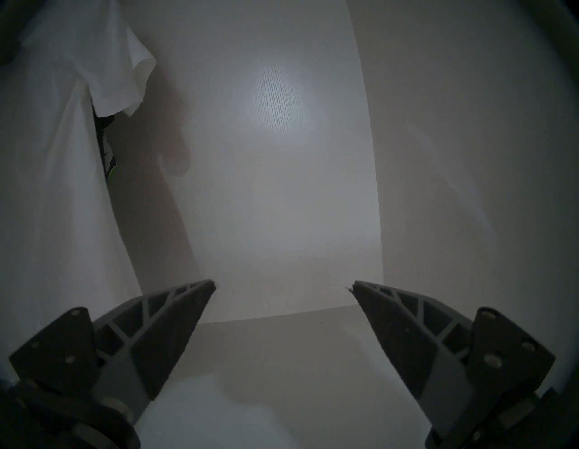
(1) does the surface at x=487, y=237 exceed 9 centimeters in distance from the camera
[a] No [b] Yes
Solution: b
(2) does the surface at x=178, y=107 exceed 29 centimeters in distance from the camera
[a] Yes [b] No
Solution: a
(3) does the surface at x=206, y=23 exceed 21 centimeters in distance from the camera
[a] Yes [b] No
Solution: a
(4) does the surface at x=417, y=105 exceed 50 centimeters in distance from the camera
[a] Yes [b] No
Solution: b
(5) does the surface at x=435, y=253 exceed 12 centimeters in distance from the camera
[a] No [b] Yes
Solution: b
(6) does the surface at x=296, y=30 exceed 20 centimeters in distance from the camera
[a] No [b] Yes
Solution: b
